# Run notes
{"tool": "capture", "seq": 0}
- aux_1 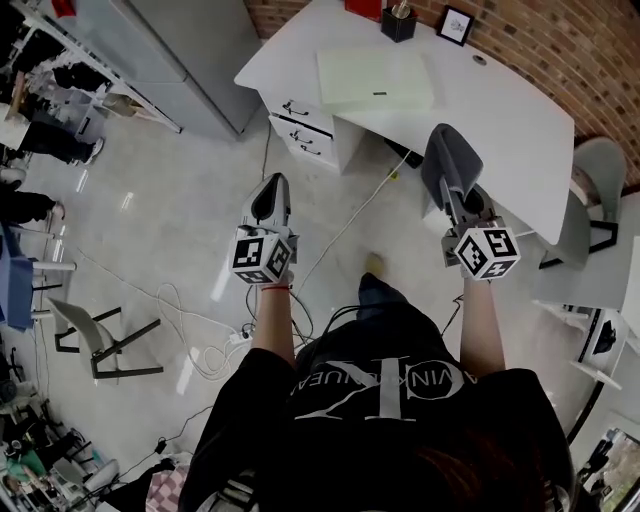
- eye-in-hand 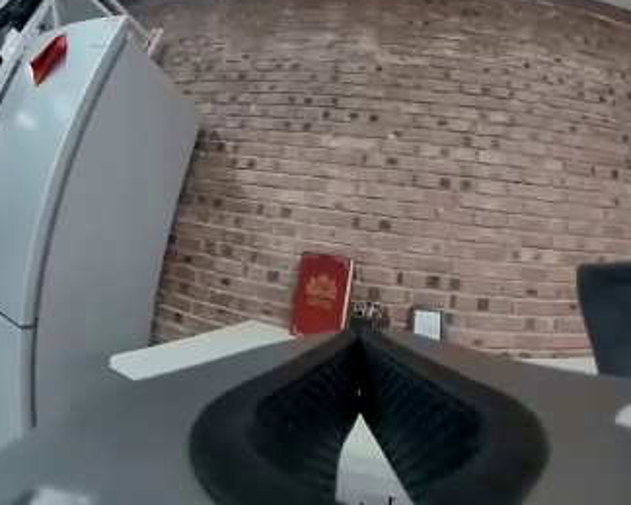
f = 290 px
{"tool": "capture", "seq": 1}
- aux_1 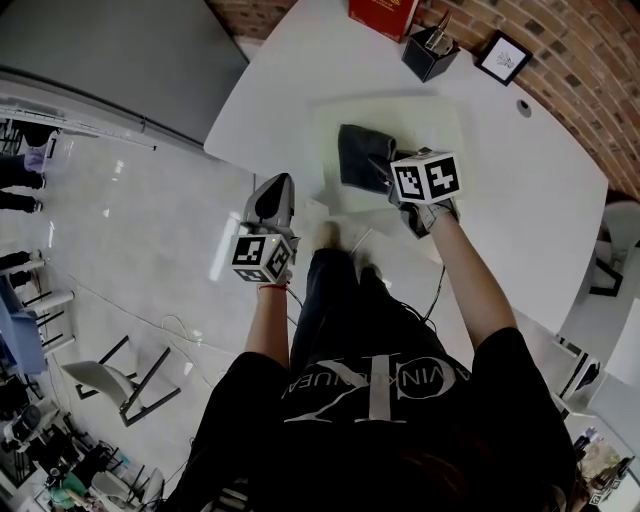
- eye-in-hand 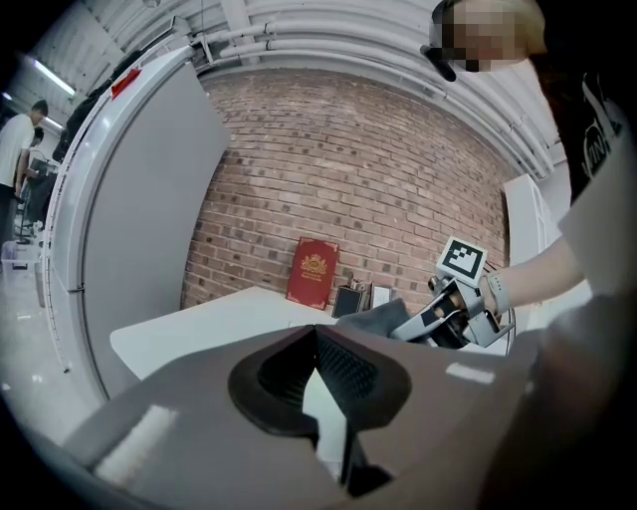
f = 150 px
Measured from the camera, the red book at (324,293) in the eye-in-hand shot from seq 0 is 37.0 inches away.
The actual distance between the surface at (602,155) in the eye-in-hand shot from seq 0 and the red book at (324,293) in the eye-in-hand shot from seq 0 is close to 49.2 inches.
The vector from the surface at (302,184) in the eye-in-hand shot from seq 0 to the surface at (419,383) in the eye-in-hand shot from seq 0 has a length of 41.6 inches.
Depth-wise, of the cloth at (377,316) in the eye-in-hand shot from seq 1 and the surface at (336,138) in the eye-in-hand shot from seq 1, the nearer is the cloth at (377,316) in the eye-in-hand shot from seq 1.
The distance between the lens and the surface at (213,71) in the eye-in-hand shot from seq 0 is 49.0 inches.
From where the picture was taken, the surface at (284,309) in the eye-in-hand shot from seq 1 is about 19.4 inches away.
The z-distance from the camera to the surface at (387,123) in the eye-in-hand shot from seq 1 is 30.7 inches.
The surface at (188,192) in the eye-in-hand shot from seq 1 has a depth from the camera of 21.0 inches.
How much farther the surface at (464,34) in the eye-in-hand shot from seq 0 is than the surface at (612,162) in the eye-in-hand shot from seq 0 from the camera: 7.1 inches.
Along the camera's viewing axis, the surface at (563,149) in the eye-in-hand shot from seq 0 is 34.0 inches out.
